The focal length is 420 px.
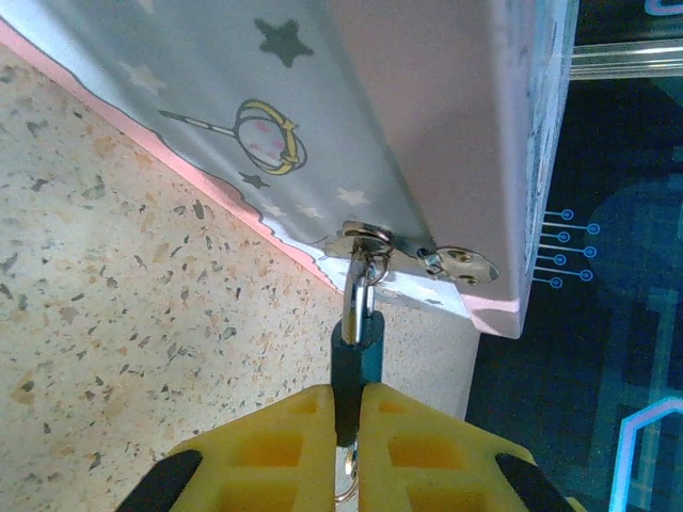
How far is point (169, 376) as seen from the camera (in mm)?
105

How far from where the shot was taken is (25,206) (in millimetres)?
71

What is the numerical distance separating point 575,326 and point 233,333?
63.2 cm

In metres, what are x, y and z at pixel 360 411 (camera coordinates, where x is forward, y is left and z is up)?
(0.078, -0.004, -0.029)

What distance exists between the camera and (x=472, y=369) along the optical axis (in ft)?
1.947

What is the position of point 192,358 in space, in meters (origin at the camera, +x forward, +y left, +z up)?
(0.111, 0.040, -0.028)

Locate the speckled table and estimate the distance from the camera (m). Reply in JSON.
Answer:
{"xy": [107, 320], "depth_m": 0.087}

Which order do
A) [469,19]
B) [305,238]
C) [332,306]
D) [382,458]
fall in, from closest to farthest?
[469,19] < [382,458] < [305,238] < [332,306]

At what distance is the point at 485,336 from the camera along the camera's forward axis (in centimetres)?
67.1

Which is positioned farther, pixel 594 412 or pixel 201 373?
pixel 594 412

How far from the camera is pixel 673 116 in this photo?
0.618m

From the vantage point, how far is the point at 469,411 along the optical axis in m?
0.657

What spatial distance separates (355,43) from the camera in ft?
0.127

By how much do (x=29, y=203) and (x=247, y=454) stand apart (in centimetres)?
5.7

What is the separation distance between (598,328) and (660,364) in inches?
3.35

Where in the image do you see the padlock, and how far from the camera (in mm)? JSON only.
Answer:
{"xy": [355, 347], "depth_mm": 87}

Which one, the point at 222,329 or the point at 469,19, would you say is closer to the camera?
the point at 469,19

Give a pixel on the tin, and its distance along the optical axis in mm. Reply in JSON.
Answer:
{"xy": [427, 107], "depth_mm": 43}

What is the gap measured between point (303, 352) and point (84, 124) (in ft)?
0.365

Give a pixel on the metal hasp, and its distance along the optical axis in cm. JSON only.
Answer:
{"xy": [367, 238], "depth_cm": 8.4}

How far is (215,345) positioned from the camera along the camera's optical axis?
118mm
